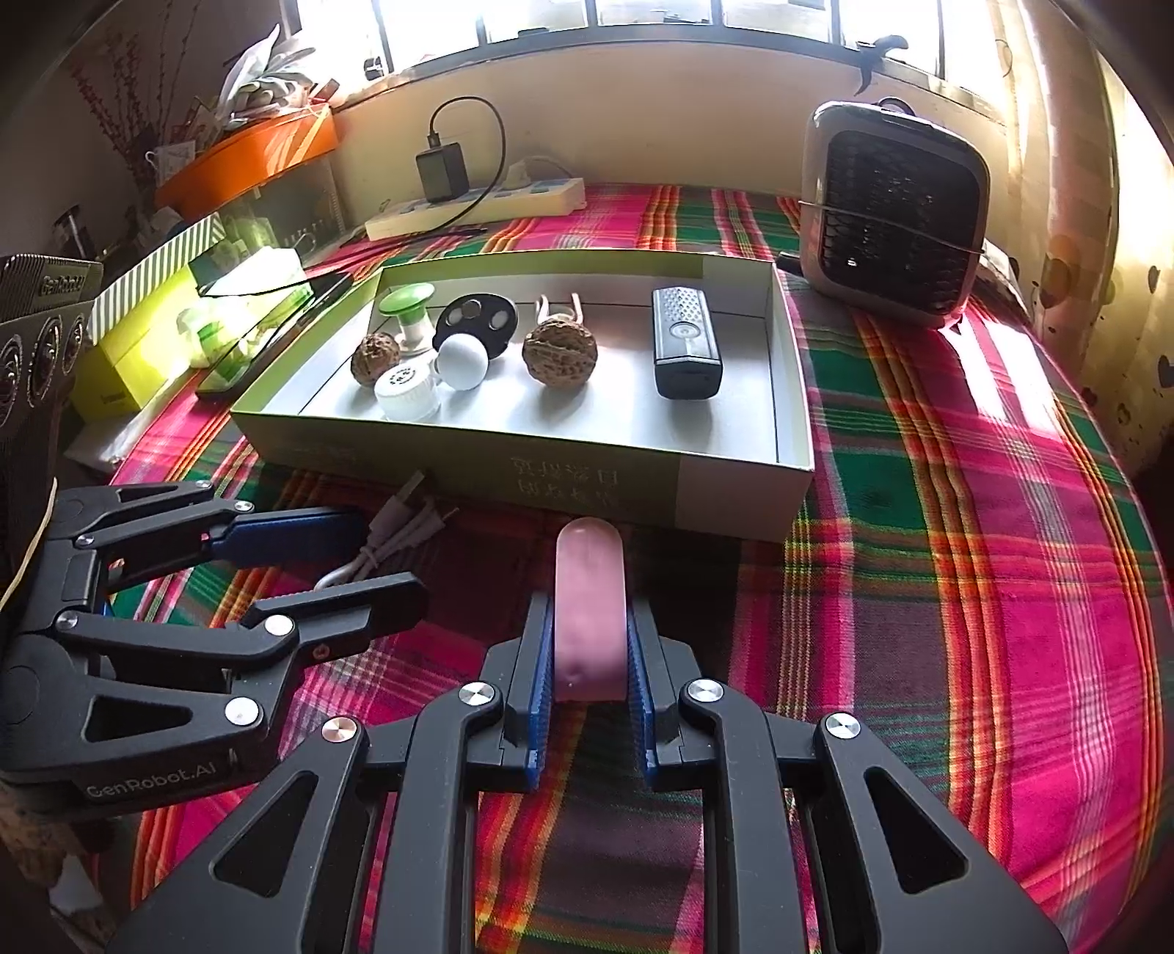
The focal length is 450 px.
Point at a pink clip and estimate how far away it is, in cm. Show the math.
Pixel: (588, 555)
Edge pixels: (554, 609), (626, 609)
Size in the image = 626 - 554 = 72 px
Real size ≈ 1.7 cm
Depth = focal length · real size / size in the image = 450 · 1.7 / 72 = 10.6 cm
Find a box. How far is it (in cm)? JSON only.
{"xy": [727, 461], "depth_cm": 11.4}
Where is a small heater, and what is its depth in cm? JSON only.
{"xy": [894, 190], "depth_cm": 15.8}
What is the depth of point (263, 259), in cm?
31.0
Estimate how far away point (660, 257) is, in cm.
20.9
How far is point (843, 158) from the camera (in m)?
0.16
